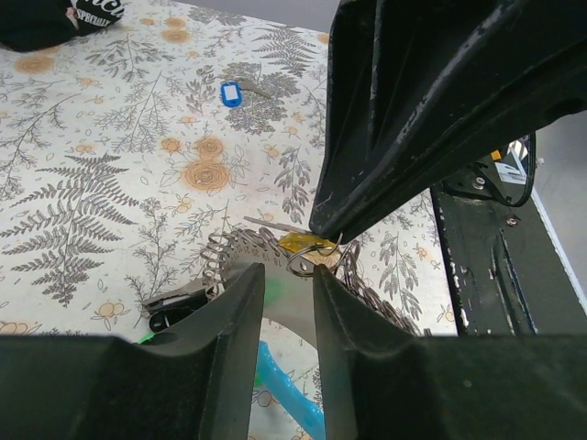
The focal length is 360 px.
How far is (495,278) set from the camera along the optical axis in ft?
1.064

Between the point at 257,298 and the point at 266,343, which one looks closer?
the point at 257,298

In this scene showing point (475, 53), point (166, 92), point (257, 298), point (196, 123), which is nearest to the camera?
point (475, 53)

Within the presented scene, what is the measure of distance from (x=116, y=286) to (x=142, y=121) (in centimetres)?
19.7

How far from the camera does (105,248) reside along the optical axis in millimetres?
281

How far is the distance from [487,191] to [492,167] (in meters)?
0.047

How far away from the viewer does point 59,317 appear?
0.243 metres

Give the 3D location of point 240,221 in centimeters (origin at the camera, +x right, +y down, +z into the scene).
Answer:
(-4.9, -0.3, 32.0)

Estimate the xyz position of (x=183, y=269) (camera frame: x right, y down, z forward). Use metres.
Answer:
(-0.088, 0.036, 0.281)

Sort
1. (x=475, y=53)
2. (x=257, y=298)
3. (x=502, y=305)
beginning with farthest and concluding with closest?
(x=502, y=305) → (x=257, y=298) → (x=475, y=53)

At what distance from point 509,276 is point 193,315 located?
328 millimetres

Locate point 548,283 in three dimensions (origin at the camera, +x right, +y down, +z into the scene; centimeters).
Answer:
(23.5, 5.5, 32.7)

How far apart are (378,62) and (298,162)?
276 millimetres

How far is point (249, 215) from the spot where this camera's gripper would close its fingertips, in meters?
0.182

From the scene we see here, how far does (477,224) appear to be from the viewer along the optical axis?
0.362 metres

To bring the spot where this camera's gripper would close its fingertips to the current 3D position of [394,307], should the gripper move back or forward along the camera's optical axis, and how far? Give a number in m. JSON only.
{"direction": "forward", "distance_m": 0.141}

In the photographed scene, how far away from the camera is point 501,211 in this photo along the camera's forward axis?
0.378 m

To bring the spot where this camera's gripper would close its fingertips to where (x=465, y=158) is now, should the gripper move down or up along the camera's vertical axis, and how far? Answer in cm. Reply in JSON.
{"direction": "up", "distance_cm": 3.7}

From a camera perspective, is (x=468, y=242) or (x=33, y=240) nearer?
(x=33, y=240)

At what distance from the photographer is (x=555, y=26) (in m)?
0.069

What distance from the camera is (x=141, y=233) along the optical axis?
29.5 centimetres

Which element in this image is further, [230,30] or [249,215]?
[230,30]

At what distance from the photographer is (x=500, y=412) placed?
3.0 centimetres

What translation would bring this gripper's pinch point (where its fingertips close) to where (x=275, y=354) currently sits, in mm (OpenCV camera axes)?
(-10, 73, 103)

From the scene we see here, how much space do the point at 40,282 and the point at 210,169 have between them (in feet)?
0.558

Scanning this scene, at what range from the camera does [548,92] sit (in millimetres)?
82

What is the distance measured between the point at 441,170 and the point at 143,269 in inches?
9.47
